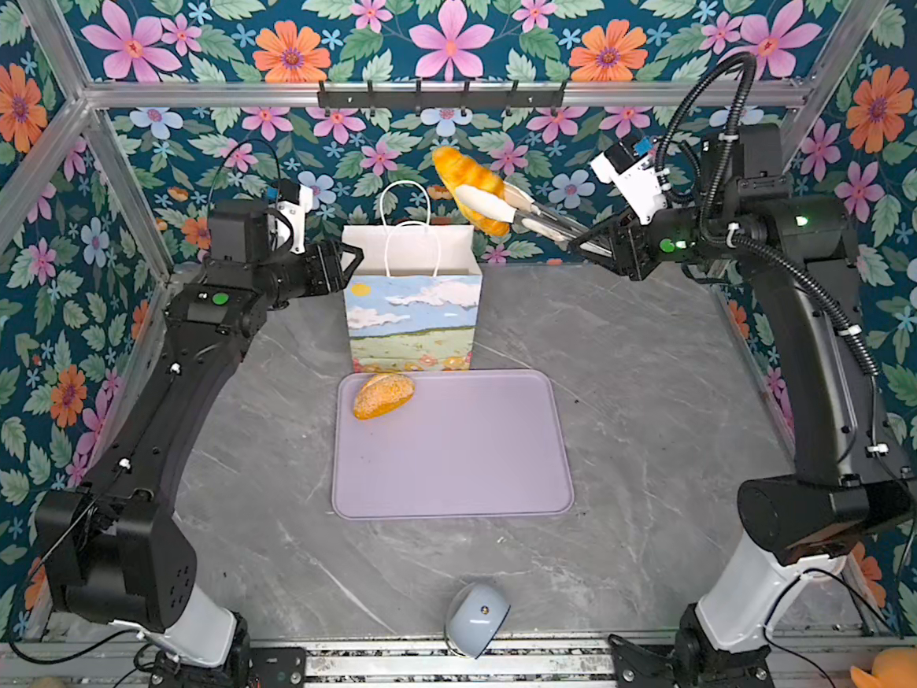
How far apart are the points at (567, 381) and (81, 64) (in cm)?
97.4
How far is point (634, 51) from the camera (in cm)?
90.6
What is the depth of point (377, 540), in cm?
88.2
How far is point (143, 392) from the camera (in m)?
0.503
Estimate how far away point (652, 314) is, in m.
1.149
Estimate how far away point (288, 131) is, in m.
1.022
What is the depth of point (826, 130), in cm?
94.6
